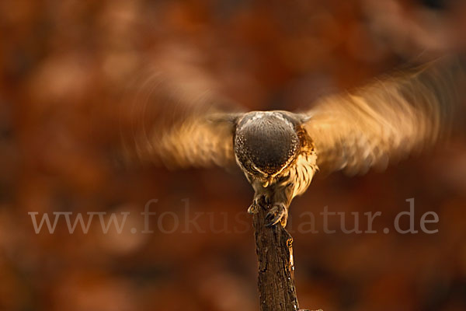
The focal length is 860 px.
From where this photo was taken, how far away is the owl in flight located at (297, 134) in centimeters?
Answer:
78.7 centimeters
